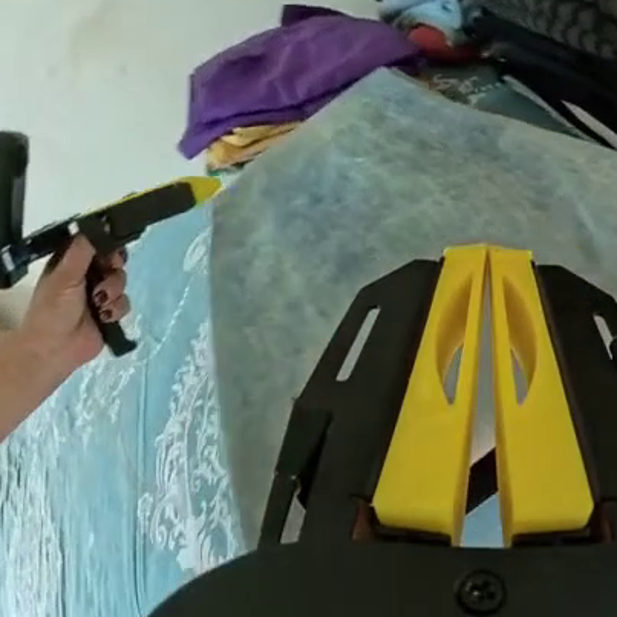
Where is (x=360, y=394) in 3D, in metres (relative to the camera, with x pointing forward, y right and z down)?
(0.082, 0.009, 0.016)

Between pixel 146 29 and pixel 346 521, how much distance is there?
3.870 ft

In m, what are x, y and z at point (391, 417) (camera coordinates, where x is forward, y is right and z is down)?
(0.076, 0.014, 0.020)

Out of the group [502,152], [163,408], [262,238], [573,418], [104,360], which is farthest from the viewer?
[104,360]

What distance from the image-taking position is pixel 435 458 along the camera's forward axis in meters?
0.068

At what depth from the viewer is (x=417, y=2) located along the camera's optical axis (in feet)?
2.057

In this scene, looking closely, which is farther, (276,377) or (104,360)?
(104,360)

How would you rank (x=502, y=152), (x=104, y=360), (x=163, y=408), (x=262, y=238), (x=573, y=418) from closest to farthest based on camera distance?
(x=573, y=418) → (x=502, y=152) → (x=262, y=238) → (x=163, y=408) → (x=104, y=360)

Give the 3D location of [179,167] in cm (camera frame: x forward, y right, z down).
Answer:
(116.2, -36.7, -36.1)

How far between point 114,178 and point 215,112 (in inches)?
28.32

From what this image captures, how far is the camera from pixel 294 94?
55.3 cm

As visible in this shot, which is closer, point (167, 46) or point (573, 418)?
point (573, 418)

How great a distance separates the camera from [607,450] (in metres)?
0.057

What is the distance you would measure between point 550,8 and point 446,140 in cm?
15.9

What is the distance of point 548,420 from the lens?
6.6 centimetres

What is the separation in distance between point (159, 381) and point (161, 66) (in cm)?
75.0

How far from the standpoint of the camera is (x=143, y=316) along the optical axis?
93.6cm

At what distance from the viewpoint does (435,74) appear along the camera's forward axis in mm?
661

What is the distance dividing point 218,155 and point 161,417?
383 mm

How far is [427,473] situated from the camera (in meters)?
0.067

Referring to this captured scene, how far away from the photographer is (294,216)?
0.392m

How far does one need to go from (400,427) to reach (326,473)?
0.015m
